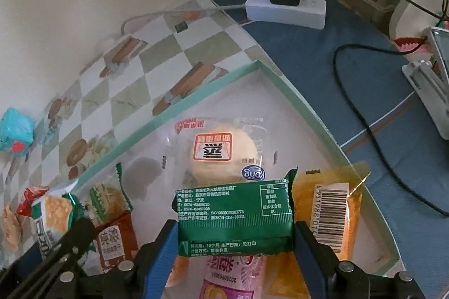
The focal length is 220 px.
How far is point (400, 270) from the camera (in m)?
0.143
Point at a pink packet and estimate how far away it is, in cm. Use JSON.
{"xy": [232, 284], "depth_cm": 13.9}
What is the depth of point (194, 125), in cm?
17.9
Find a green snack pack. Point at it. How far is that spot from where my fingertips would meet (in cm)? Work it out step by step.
Where the fingertips would meet: pixel (235, 226), depth ≈ 12.9 cm
Green snack pack: pixel (248, 217), depth ≈ 11.6 cm
Ahead = object depth - fingertip depth = 11.6 - 12.9 = -1.3 cm
Right of the fingertips ≈ 0.7 cm
Down from the fingertips ≈ -0.9 cm
Distance = sqrt(ahead^2 + right^2 + down^2) = sqrt((-1.3)^2 + 0.7^2 + (-0.9)^2) = 1.7 cm
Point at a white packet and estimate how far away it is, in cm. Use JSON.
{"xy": [209, 151], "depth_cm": 16.7}
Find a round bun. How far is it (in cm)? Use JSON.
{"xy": [209, 173], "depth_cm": 16.4}
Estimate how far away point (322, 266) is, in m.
0.072
